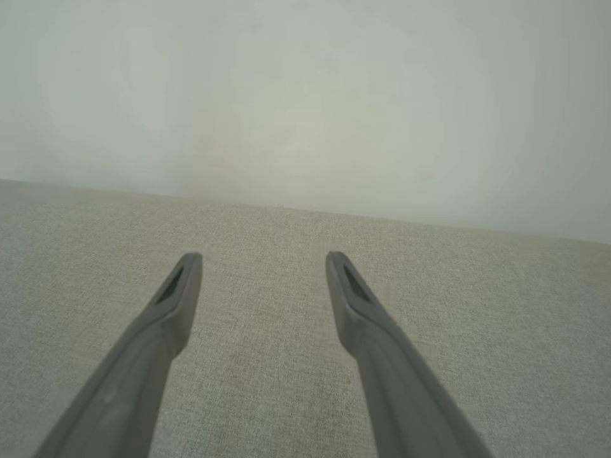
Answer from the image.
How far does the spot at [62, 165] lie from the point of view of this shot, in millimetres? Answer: It's roughly 534 mm from the lens.
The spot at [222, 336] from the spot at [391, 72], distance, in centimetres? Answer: I get 36.0 cm.
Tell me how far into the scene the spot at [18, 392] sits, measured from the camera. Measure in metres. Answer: Roughly 0.167 m.
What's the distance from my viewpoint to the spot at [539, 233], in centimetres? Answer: About 49.1 cm.
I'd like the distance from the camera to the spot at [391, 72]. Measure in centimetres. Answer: The depth is 39.1 cm.
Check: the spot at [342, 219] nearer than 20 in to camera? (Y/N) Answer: Y
